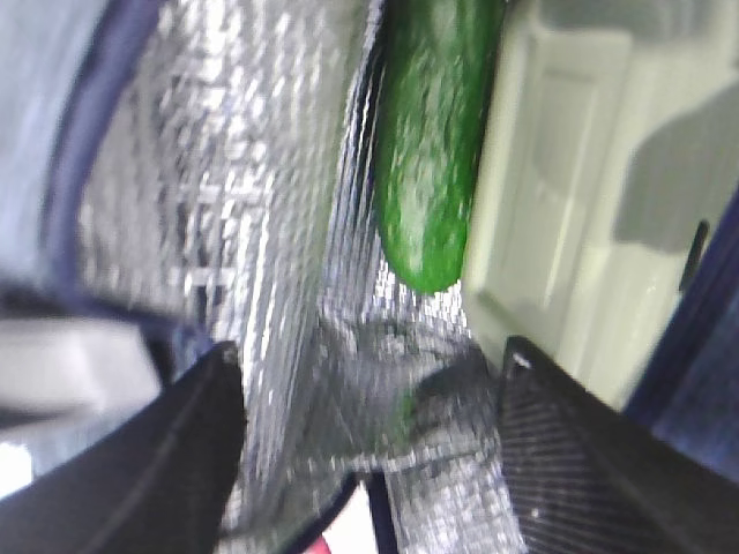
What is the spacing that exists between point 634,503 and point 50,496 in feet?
0.220

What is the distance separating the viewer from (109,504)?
0.065m

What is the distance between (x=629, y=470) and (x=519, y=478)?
0.121 ft

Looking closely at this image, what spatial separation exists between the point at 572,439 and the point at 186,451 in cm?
5.6

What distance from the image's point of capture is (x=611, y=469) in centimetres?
7.2

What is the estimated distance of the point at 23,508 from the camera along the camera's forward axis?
64 millimetres

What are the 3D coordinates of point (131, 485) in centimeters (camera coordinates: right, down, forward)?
(-2.9, 2.8, 6.9)

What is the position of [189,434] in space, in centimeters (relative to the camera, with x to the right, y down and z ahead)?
(-2.8, 2.7, 8.6)

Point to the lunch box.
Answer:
(577, 196)

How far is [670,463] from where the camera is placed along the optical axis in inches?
2.95

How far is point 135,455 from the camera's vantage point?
2.99 inches

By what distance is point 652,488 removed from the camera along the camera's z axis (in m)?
0.068

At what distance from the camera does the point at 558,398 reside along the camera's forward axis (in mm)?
91

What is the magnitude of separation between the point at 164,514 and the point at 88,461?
0.012 m

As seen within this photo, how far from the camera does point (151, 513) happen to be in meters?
0.072

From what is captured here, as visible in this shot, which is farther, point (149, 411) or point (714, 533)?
point (149, 411)

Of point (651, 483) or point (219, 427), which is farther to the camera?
point (219, 427)
